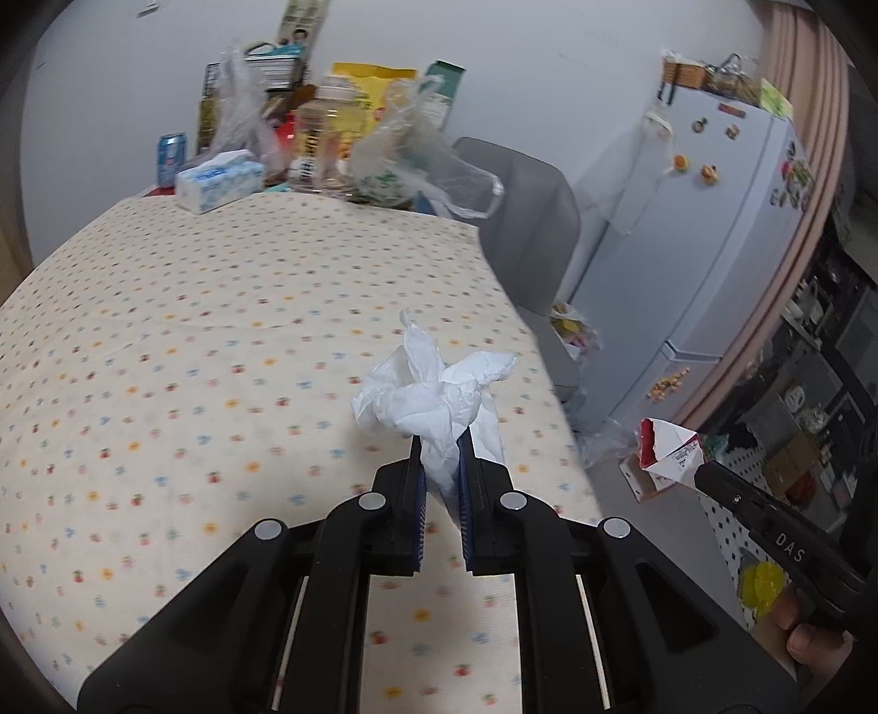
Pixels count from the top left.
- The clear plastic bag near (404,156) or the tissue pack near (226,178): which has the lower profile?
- The one that's less tall is the tissue pack.
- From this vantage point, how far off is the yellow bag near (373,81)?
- The yellow bag near (373,81) has a depth from the camera of 0.564 m.
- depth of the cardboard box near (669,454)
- The cardboard box near (669,454) is at a depth of 0.177 m.
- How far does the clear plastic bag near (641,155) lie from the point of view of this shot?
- Relative to the camera, the clear plastic bag near (641,155) sits at a depth of 0.902 m.
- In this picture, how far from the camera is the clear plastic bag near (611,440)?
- The clear plastic bag near (611,440) is at a depth of 0.969 m.
